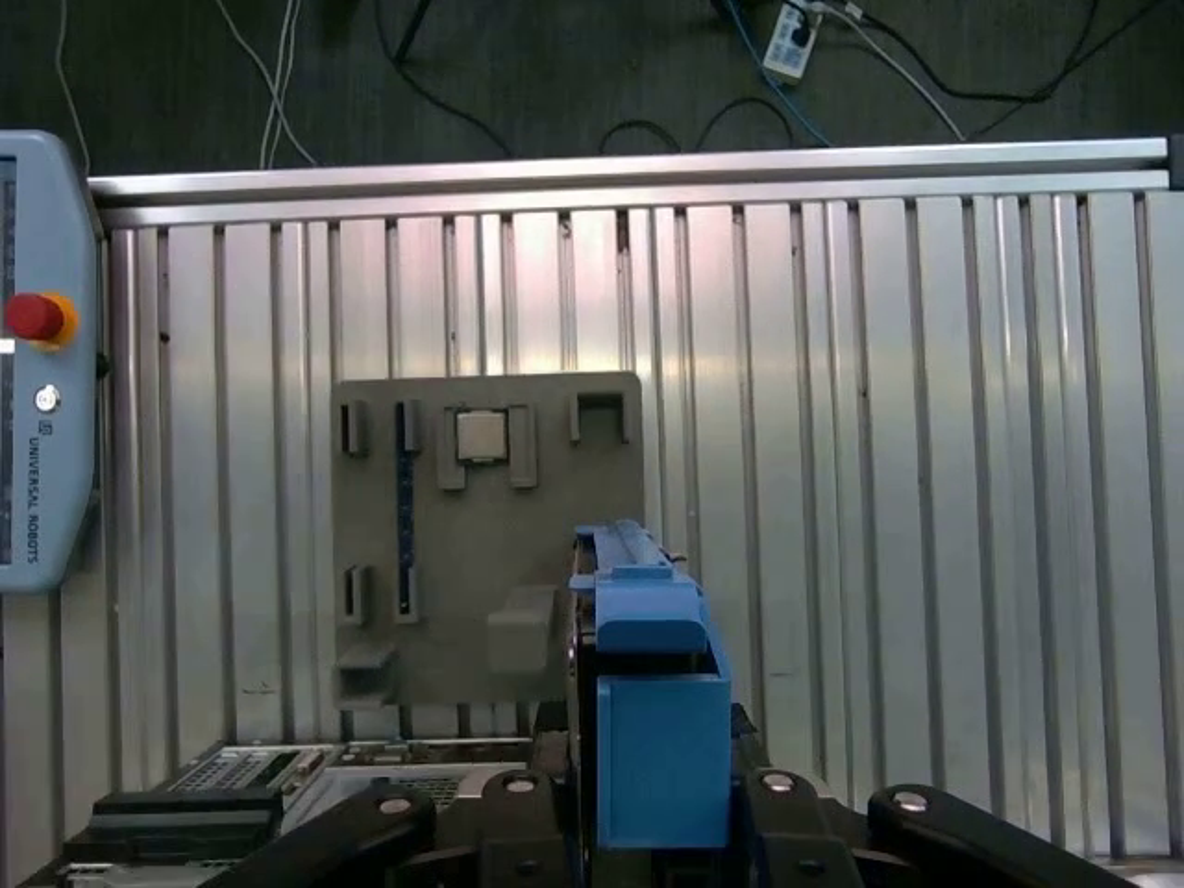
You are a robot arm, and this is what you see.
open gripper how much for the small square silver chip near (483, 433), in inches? 1.3 in
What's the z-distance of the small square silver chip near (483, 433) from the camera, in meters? 0.484 m
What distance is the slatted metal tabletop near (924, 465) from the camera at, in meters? 0.503 m
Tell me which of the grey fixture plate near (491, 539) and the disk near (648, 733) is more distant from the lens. the grey fixture plate
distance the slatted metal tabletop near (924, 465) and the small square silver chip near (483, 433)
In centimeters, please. 30.1 cm
